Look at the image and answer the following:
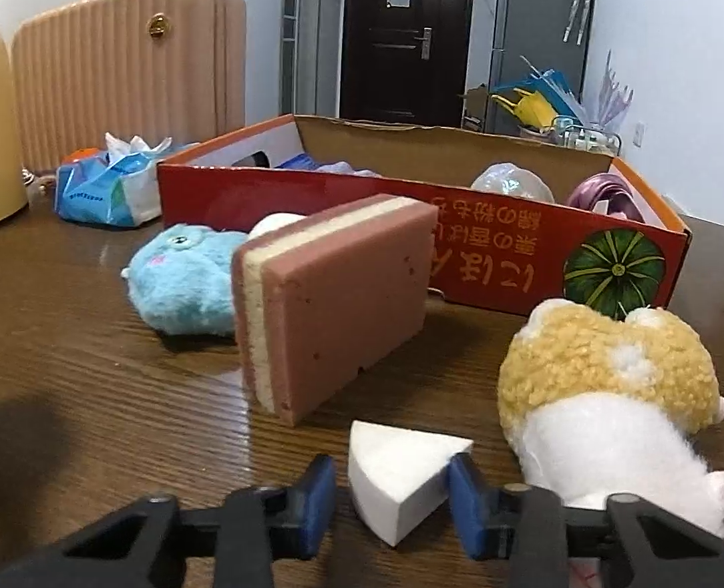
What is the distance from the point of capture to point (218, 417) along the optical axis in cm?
20.3

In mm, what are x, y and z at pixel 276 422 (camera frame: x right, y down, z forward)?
(-36, 53, 201)

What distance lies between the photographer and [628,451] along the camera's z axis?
0.125 metres

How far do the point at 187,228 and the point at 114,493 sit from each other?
6.61 inches

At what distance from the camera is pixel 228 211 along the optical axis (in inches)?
11.99

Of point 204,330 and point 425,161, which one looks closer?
point 204,330

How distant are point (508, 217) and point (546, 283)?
1.76 inches

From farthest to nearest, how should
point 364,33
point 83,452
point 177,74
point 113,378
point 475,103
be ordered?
point 364,33
point 475,103
point 177,74
point 113,378
point 83,452

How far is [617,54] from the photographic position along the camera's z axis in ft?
6.170

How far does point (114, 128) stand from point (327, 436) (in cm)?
49.9

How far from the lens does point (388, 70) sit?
14.588ft

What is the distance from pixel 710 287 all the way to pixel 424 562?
0.359 meters

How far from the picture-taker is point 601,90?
2.142 m

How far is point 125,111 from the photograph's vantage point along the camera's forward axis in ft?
1.659

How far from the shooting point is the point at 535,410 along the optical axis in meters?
0.157

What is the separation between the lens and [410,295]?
242 millimetres

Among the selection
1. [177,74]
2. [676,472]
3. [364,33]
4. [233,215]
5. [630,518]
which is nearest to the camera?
[630,518]

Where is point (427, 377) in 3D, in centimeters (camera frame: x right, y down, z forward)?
(3.1, 3.9, 23.1)

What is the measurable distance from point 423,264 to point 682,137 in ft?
4.590

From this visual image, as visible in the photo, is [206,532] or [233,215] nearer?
[206,532]

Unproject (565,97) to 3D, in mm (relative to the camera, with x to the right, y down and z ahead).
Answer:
(964, -985, 2148)

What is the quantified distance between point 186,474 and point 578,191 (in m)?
0.275
